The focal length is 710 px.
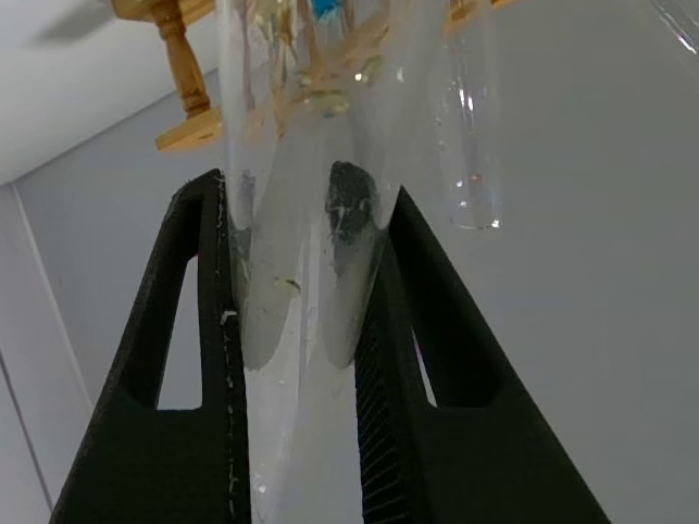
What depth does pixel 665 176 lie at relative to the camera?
47.1 cm

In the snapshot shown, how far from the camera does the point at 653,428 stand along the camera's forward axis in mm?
509

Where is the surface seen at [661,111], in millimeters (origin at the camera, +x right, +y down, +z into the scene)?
(187, -93, 464)

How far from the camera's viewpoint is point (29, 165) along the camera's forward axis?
667 mm

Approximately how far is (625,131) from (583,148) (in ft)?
0.086

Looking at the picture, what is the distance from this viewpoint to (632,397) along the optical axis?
0.510 meters

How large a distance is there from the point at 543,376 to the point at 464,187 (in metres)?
0.143

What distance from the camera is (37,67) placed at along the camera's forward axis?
0.407 metres

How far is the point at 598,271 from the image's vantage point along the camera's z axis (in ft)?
1.636

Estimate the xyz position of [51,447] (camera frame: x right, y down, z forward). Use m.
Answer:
(-0.300, 0.188, 0.685)

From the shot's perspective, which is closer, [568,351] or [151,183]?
[568,351]

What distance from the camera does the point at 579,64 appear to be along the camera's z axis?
475mm

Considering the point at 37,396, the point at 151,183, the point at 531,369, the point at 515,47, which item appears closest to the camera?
the point at 515,47

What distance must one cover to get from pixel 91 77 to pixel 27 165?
245 mm

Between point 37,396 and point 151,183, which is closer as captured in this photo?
point 151,183

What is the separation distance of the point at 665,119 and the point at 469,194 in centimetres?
12.8

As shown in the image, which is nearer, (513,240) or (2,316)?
(513,240)

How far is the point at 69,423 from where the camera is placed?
709mm

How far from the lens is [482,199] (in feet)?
1.697

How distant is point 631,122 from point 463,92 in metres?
0.105

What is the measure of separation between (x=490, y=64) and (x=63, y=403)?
528 millimetres

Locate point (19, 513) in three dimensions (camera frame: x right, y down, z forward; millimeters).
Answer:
(-312, 239, 639)

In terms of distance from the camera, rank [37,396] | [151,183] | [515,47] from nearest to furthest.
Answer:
[515,47]
[151,183]
[37,396]
